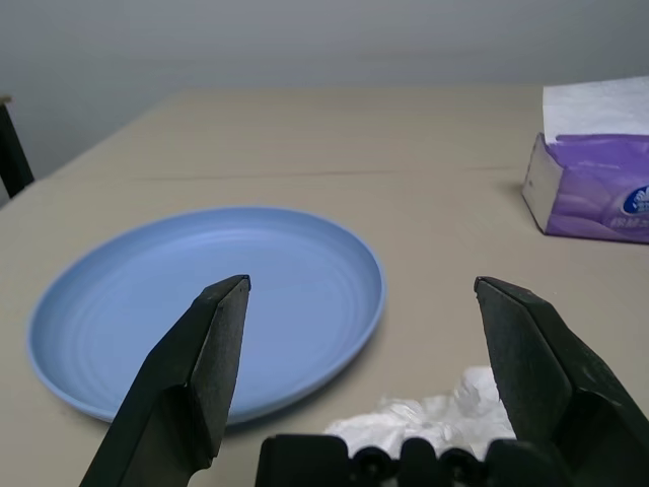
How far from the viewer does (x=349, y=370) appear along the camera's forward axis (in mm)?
199

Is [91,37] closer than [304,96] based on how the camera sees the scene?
No

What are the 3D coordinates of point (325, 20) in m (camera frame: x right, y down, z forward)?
(0.001, -0.579, 1.002)

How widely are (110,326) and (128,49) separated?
112.3cm

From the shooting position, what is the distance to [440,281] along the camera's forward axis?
0.263 metres

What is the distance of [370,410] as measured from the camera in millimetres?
178

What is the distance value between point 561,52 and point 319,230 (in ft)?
3.501

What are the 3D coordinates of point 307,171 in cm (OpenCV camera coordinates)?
(-1.9, -8.5, 44.8)

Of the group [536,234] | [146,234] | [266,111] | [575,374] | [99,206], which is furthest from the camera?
[266,111]

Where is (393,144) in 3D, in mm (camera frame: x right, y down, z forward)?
(94, -140, 537)

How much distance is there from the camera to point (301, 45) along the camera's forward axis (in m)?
1.037

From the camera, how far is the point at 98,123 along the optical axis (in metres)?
1.192

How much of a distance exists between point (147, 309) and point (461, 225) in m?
0.246

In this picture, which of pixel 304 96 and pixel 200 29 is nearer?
pixel 304 96

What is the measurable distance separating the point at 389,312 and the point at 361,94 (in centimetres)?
74.3

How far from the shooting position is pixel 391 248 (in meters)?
0.301

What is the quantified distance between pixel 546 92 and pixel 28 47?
1344 millimetres

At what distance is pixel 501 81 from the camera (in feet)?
3.449

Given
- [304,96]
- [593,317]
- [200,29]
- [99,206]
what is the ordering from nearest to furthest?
[593,317] < [99,206] < [304,96] < [200,29]

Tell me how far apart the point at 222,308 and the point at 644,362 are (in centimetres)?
21.8

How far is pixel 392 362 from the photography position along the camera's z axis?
0.203m

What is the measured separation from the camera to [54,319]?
204 millimetres

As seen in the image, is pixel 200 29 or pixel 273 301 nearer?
pixel 273 301
